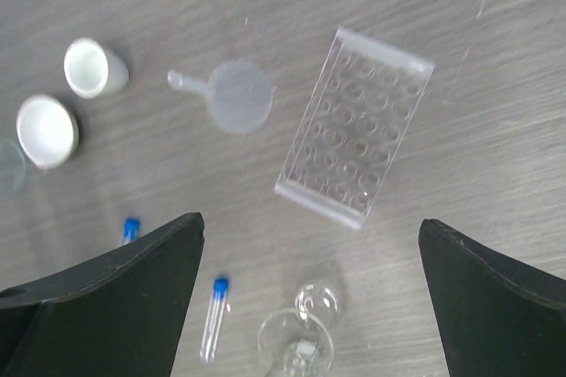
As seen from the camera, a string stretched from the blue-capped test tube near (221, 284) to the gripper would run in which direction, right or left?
Right.
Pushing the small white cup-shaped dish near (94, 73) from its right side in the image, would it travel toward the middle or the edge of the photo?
The edge.
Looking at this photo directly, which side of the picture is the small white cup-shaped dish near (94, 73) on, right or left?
Left.
